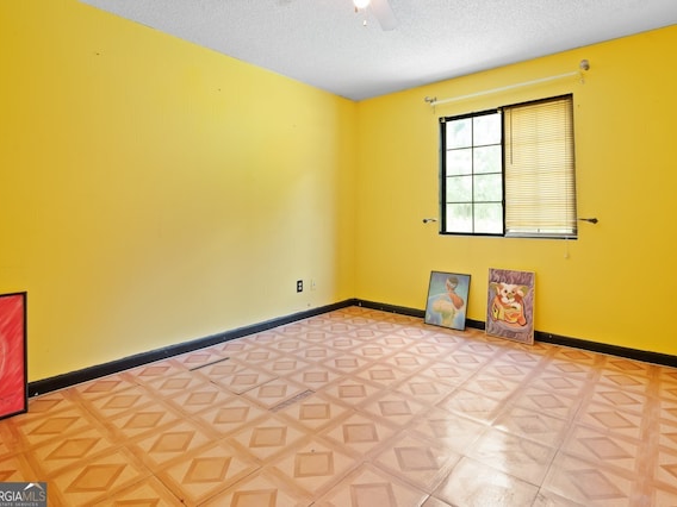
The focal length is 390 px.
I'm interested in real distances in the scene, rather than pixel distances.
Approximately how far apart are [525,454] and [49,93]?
353 cm

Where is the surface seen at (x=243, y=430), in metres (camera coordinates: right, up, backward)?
(-0.51, -0.97, -2.12)

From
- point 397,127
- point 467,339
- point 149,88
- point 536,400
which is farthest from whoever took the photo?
point 397,127

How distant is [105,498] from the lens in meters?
1.62

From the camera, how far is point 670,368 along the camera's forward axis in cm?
286

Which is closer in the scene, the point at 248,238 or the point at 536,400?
the point at 536,400

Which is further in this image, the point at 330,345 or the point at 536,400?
the point at 330,345

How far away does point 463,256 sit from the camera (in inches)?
160

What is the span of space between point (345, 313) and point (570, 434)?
9.56 feet

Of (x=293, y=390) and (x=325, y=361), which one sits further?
(x=325, y=361)

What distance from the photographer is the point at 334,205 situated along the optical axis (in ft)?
15.4

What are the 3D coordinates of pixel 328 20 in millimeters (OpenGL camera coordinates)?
(-72, 1739, -2883)

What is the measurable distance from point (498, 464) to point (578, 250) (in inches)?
90.4

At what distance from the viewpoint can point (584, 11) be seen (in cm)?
266

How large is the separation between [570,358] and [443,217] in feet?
6.08

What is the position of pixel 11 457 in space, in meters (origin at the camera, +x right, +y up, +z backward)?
(-1.56, -0.98, -1.91)

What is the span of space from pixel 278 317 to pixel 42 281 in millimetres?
2050

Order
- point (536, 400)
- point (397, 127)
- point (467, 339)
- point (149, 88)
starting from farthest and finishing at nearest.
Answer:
point (397, 127), point (467, 339), point (149, 88), point (536, 400)

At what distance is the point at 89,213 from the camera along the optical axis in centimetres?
279

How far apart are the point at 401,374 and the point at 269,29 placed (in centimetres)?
283

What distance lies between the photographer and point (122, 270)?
2.96m

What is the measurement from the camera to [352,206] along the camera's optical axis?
16.2 feet

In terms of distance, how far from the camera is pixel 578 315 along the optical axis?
3334mm
